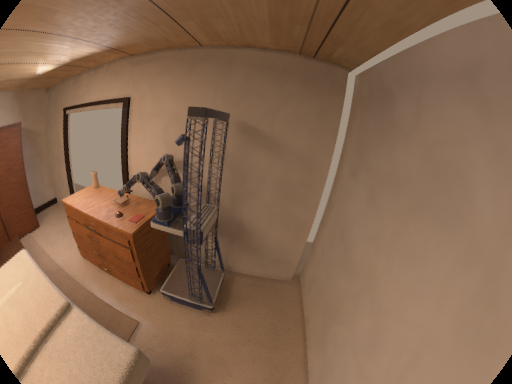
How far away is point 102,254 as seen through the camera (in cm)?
149.5

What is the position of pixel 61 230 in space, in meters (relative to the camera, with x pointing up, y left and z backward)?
(-0.701, 3.539, -1.908)

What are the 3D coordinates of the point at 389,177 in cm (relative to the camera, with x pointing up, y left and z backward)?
(9.1, -84.0, -93.5)

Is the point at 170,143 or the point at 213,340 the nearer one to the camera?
the point at 213,340

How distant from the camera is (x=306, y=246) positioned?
10.343 ft

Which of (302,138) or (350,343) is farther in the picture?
(302,138)

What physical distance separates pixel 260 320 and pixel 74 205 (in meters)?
2.510

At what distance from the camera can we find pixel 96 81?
5.104ft

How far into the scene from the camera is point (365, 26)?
2.026 feet

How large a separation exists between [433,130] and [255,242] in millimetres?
2013

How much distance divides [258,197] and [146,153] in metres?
1.423

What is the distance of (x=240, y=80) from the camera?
4.987 feet

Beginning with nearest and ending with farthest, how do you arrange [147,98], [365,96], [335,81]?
[365,96]
[335,81]
[147,98]

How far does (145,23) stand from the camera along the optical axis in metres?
0.793

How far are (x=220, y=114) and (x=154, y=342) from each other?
7.013ft

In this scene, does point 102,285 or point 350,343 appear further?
point 102,285

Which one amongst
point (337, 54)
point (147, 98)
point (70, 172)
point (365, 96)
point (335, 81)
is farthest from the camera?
point (70, 172)

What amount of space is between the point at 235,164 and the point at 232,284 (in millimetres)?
1495

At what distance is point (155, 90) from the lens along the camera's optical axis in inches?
63.02

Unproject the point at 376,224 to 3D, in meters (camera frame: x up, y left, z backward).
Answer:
(-0.212, -0.784, -1.000)

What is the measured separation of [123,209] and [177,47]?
1.831 metres

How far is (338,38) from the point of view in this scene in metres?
0.878

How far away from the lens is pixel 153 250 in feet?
5.669
